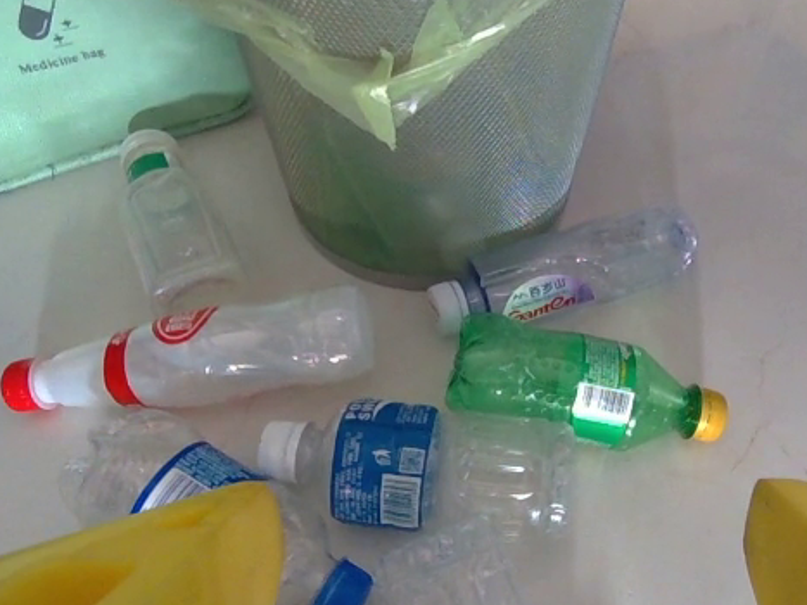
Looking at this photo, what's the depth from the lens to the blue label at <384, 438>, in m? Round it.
The blue label at <384, 438> sits about 0.33 meters away.
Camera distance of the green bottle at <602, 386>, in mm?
366 millimeters from the camera.
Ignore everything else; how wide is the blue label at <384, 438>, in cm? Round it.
4 centimeters or so.
